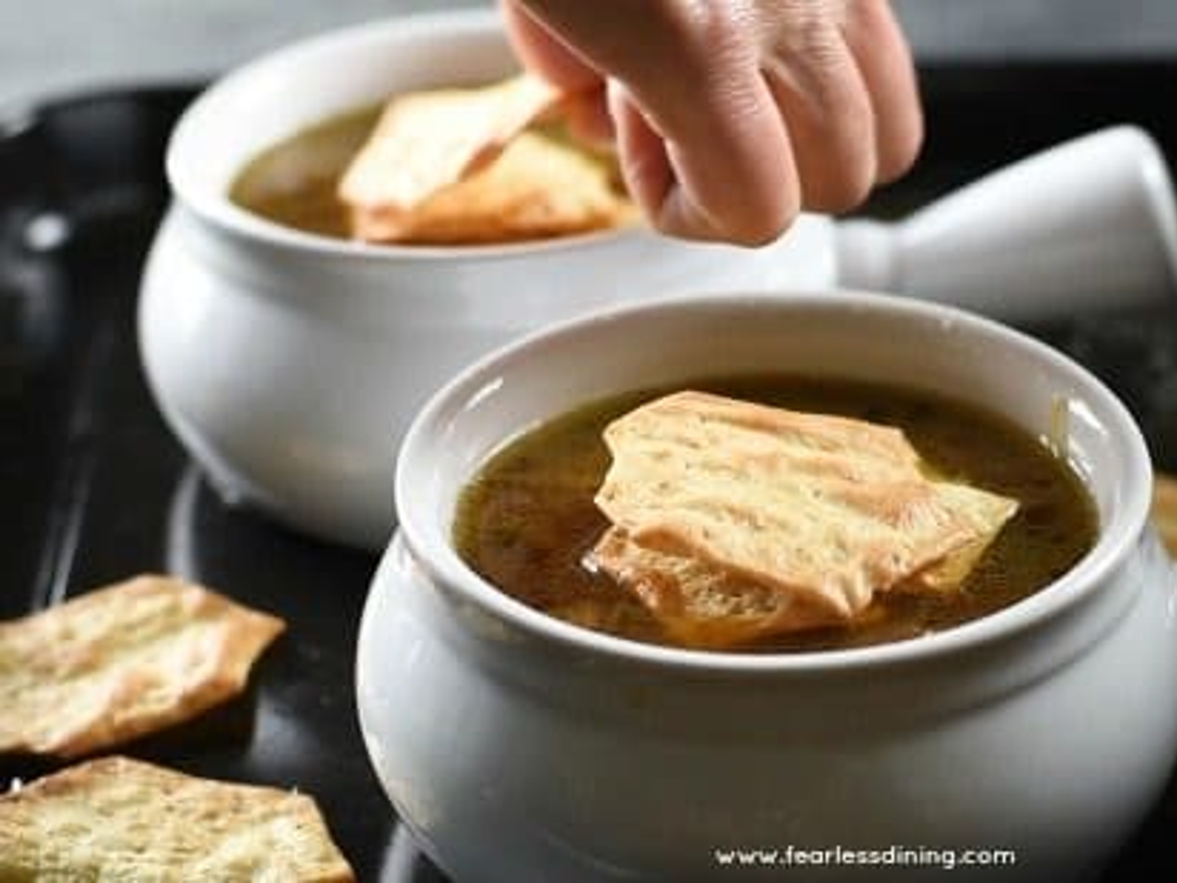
Prompt: Relative to the camera, is the cracker in soup at [787, 501] nearer than the bowl handle at [1035, 235]? (yes/no)
Response: Yes.

Prompt: What's the z-distance of the bowl rim at [781, 661] from the camera (mm)?
Response: 551 mm.

Prompt: Quick one: depth of the white soup crock at [412, 312] (mm)?
Response: 679 mm.

